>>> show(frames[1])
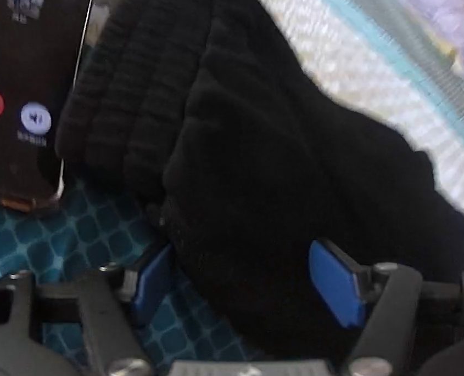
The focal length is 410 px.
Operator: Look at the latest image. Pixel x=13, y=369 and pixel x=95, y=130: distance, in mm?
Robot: 109
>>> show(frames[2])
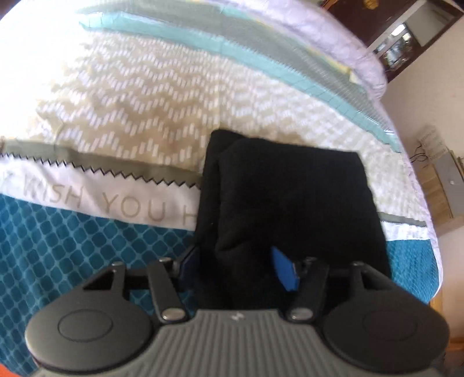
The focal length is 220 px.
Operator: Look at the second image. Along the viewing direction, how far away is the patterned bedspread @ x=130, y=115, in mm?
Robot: 200
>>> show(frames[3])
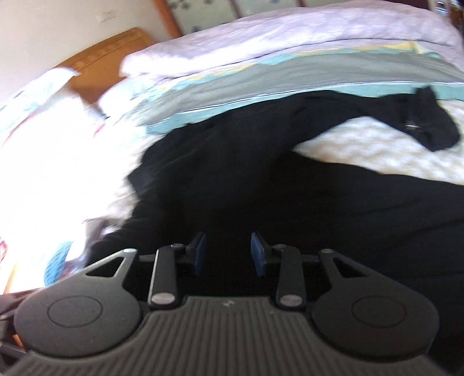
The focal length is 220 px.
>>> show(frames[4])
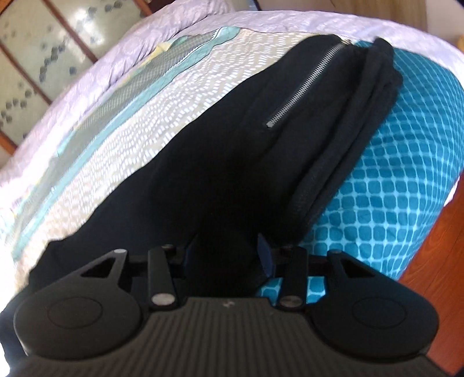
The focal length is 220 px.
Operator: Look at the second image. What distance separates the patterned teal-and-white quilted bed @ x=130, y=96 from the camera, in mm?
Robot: 211
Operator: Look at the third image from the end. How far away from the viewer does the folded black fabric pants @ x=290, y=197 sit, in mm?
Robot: 177
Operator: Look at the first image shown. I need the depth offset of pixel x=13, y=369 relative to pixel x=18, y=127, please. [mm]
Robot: -97
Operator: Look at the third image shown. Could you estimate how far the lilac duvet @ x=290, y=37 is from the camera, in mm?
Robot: 694
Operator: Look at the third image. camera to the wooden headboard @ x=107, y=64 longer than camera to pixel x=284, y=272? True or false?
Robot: true
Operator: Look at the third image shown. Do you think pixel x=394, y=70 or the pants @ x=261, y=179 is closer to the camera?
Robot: pants @ x=261, y=179
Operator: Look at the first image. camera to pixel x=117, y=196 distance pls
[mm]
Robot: 180
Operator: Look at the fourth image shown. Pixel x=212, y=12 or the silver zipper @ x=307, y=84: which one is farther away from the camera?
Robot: pixel x=212, y=12
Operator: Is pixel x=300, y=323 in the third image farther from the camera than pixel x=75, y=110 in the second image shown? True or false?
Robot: false
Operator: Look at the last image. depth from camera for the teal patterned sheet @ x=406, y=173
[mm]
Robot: 117
